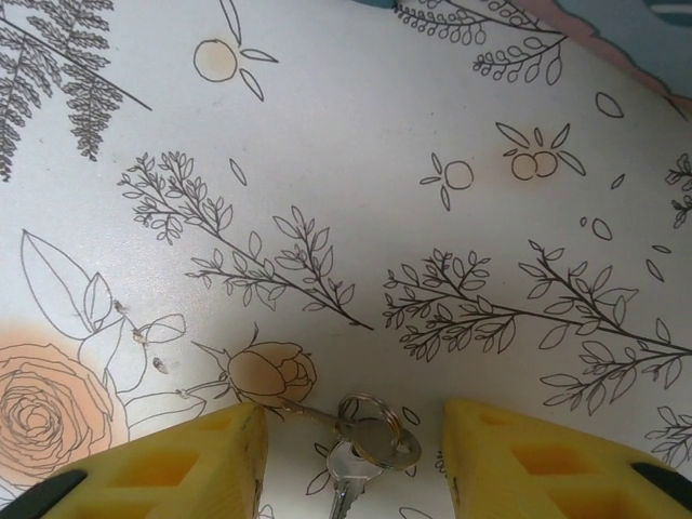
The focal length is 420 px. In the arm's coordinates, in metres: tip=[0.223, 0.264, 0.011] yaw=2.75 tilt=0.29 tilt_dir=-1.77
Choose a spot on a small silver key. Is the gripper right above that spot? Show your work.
Small silver key: pixel (344, 476)
Going straight down, the gripper lands at: (354, 420)
Error right in the image ≈ -0.003 m
Error up in the image ≈ -0.014 m
Image right, in the arm's axes = (cos(yaw), sin(yaw)) = (cos(2.75), sin(2.75)) = (-0.924, 0.382)
Image up, in the arm's axes = (-sin(yaw), cos(yaw)) = (-0.382, -0.924)
Move = error right × image right + error up × image up = -0.003 × (-0.924, 0.382) + (-0.014) × (-0.382, -0.924) = (0.008, 0.012) m
New position = tip + move = (0.223, 0.264) + (0.008, 0.012) = (0.231, 0.276) m
Length of the move = √(0.008² + 0.012²) = 0.014 m
Lined up (within 0.02 m)? 0.014 < 0.02, so yes
